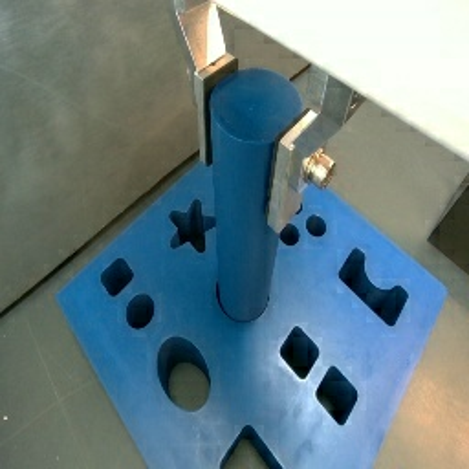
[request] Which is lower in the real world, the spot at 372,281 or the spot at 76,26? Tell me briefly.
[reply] It's the spot at 372,281.
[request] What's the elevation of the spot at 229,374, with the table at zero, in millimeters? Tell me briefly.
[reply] Its height is 51 mm.
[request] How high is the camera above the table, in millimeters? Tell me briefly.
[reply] It's 265 mm up.
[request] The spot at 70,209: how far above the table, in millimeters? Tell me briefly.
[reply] Its height is 33 mm.
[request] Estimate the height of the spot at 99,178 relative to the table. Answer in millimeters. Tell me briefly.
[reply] It's 38 mm up.
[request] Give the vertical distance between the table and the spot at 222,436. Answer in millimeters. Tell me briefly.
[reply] Its height is 51 mm.
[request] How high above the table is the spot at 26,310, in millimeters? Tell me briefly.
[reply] It's 0 mm up.
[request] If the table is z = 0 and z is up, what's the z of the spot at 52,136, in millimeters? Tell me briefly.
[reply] It's 73 mm up.
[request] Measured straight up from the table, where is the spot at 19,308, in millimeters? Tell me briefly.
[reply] It's 0 mm up.
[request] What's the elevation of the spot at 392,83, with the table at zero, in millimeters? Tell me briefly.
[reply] It's 224 mm up.
